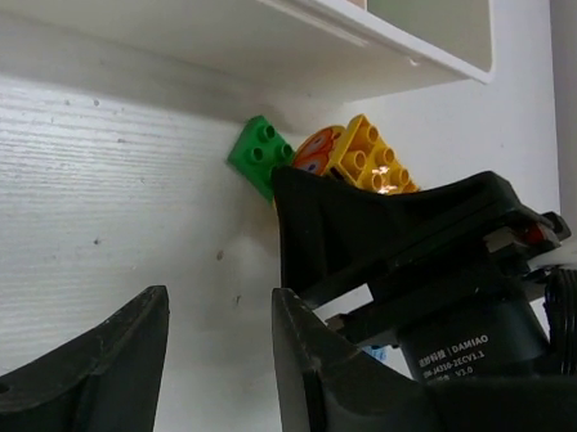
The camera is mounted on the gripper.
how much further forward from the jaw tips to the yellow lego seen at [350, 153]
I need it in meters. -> That'd be 0.104 meters.
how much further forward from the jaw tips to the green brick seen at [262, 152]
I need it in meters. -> That'd be 0.130 meters.
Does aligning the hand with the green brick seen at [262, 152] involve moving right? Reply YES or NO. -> YES
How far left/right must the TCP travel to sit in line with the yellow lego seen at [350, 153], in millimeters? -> 56 millimeters right.
